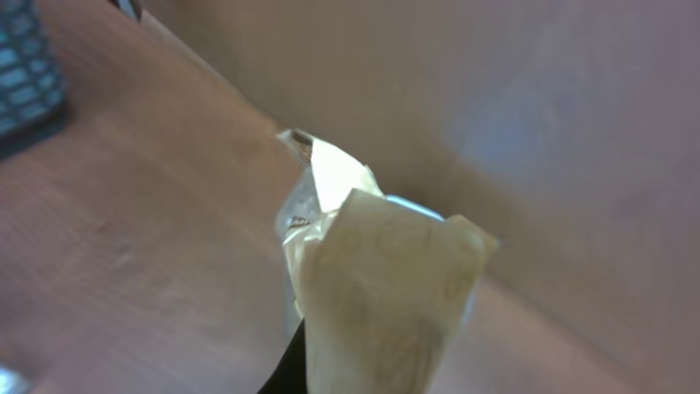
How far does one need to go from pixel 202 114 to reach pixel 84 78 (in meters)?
0.175

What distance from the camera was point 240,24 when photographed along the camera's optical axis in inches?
18.63

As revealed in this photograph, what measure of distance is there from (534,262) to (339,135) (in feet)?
0.911

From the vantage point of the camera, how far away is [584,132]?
0.934 feet

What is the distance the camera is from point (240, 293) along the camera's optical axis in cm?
37.1

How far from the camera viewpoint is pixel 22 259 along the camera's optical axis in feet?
1.145

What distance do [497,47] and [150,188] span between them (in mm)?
397

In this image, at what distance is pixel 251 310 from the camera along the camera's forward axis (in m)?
0.363

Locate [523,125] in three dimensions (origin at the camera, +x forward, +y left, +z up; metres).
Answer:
(0.313, -0.156, 0.062)

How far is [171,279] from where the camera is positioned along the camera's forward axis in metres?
0.365

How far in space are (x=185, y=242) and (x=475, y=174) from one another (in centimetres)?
32.2

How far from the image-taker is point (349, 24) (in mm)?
371

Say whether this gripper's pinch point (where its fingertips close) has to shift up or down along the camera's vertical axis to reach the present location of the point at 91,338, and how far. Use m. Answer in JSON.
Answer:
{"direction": "down", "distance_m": 0.097}

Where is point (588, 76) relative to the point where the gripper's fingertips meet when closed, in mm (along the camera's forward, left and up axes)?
(166, -180, 124)

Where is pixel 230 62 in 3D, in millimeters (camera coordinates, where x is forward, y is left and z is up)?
(535, 177, 201)

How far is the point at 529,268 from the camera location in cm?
39.9

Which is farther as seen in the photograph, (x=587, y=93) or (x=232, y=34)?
(x=232, y=34)

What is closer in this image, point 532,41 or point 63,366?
point 532,41

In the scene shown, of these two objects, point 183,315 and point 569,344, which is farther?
point 569,344

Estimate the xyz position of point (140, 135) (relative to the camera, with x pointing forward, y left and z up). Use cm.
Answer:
(46.0, 27.0, 7.9)

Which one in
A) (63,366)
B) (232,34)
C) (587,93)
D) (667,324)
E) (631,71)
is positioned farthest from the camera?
(232,34)

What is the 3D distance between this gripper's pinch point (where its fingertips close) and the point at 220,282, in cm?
31.3

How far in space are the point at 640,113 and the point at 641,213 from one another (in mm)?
90

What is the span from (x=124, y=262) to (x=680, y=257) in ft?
1.689

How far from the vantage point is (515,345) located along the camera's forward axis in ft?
1.291

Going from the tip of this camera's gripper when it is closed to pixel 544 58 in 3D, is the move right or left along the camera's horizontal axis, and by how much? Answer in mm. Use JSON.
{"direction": "right", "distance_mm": 153}

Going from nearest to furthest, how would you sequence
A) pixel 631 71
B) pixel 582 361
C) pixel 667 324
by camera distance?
pixel 631 71, pixel 667 324, pixel 582 361
